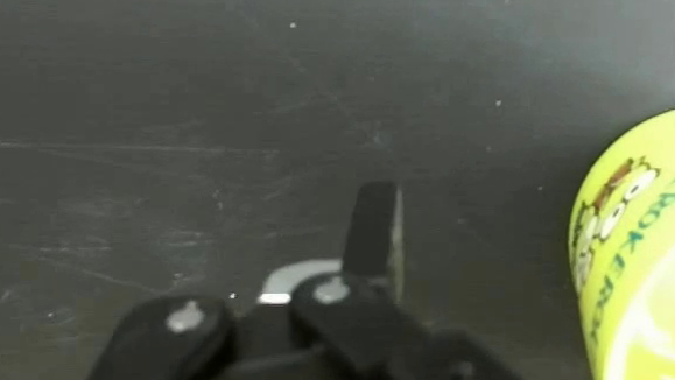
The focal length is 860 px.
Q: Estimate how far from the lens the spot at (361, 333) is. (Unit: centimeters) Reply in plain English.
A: Measured from the camera, the spot at (361, 333) is 11.0 cm away.
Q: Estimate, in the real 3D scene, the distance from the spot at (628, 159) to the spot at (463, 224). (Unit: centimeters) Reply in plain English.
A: Between the spot at (628, 159) and the spot at (463, 224), the distance is 6.0 cm.
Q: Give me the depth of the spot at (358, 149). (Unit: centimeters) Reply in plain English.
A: The depth at the spot at (358, 149) is 26.4 cm.
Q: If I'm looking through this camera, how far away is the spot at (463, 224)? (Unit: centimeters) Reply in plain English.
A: As far as I can tell, the spot at (463, 224) is 26.4 cm from the camera.
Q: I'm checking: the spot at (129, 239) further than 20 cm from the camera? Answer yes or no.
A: Yes.
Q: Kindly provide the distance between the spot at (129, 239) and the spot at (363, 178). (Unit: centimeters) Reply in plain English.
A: distance from the spot at (129, 239) to the spot at (363, 178) is roughly 7.8 cm
